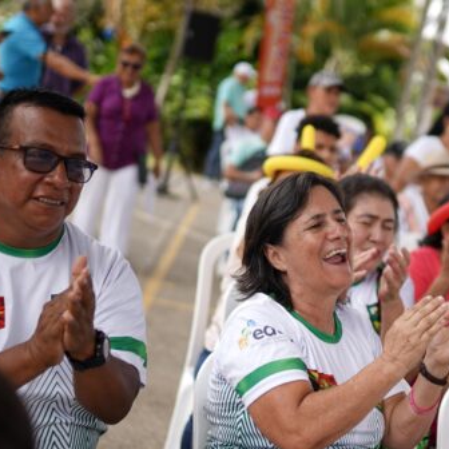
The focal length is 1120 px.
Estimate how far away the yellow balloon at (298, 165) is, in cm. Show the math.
Opposite edges: (262, 168), (333, 170)
Real size ≈ 29.7 cm
Size in pixels = √((333 - 262)² + (170 - 168)²) = 71 px
Distance = focal length · real size / size in pixels = 1120 · 29.7 / 71 = 468.5 cm
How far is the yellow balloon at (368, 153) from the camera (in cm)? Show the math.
Opposite edges: (384, 136), (359, 170)
Real size ≈ 20.4 cm
Size in pixels = √((384 - 359)² + (170 - 136)²) = 42 px
Distance = focal length · real size / size in pixels = 1120 · 20.4 / 42 = 544.0 cm
